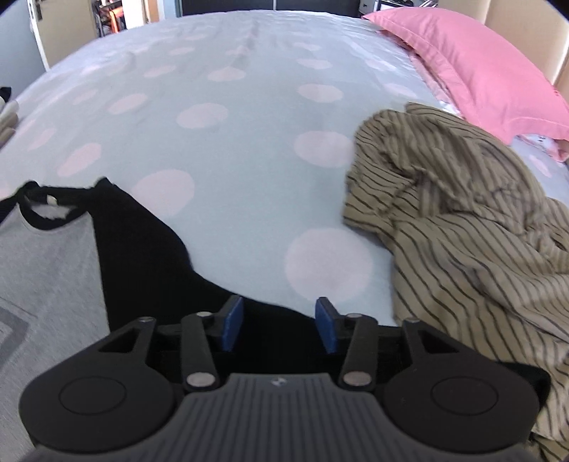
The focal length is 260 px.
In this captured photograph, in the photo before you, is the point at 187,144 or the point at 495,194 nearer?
the point at 495,194

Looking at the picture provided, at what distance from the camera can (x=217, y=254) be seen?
212 mm

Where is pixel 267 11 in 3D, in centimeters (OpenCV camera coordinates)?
(-5.7, -104.8, 89.2)

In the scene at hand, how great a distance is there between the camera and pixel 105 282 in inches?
7.27

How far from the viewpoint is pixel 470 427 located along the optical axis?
0.107ft

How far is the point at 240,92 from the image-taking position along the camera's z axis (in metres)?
0.37

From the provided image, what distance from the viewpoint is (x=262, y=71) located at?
417mm

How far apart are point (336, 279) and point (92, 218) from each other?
0.24 m

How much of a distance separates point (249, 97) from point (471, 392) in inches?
16.16

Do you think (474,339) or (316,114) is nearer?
(474,339)

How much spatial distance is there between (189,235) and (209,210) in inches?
1.23

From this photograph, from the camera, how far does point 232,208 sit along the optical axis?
23.8cm

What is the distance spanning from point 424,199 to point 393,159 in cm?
6.0

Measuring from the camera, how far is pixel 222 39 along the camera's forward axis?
0.56 m

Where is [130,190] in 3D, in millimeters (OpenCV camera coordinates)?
(-158, -51, 248)

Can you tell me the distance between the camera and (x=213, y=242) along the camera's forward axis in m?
0.22

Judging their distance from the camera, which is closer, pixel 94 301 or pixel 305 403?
pixel 305 403

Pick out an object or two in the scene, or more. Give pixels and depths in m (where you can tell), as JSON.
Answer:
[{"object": "beige headboard", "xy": [526, 28]}, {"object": "pink pillow", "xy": [479, 64]}, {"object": "grey shirt", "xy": [46, 269]}, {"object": "crumpled tan striped garment", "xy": [462, 231], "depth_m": 0.186}]
